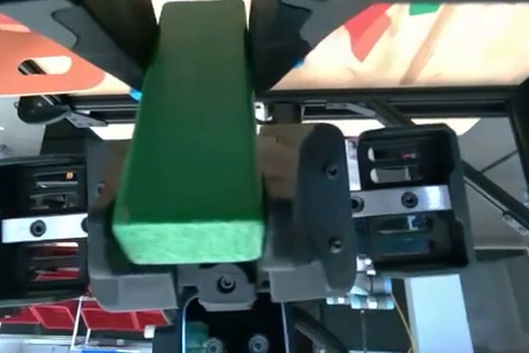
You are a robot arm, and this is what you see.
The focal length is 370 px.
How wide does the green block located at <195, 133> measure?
About 0.024 m

